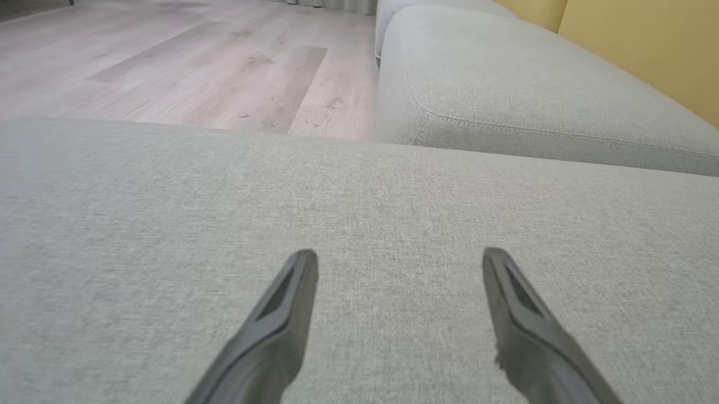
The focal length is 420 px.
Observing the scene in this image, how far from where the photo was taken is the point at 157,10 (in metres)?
2.604

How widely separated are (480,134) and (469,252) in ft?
1.218

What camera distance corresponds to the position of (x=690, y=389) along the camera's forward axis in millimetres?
149

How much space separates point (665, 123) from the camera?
0.587 meters

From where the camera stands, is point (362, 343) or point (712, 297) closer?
point (362, 343)

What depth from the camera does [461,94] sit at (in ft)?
1.951

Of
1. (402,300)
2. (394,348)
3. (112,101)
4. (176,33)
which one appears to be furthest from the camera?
(176,33)

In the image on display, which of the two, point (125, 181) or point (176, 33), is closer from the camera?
point (125, 181)

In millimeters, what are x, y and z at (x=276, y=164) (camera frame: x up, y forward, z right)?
(26, 299, -57)

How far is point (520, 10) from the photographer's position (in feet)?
5.835

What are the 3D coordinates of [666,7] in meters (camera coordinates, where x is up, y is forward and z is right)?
(0.441, 0.879, 0.688)

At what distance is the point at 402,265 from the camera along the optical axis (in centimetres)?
20.5

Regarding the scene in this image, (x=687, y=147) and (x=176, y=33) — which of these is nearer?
(x=687, y=147)

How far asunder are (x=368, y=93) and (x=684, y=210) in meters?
1.484

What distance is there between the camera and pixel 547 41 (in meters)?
1.028

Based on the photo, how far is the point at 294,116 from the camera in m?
1.398

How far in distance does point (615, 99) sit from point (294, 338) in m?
0.708

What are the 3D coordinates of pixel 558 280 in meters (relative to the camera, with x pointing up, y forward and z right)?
(-0.040, 0.201, 0.101)

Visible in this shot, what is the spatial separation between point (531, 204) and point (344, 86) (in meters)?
1.540

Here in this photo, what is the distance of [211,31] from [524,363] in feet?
8.182

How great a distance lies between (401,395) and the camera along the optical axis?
145 mm

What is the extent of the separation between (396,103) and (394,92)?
6.7cm

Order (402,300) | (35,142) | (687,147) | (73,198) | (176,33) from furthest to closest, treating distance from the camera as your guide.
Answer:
1. (176,33)
2. (687,147)
3. (35,142)
4. (73,198)
5. (402,300)
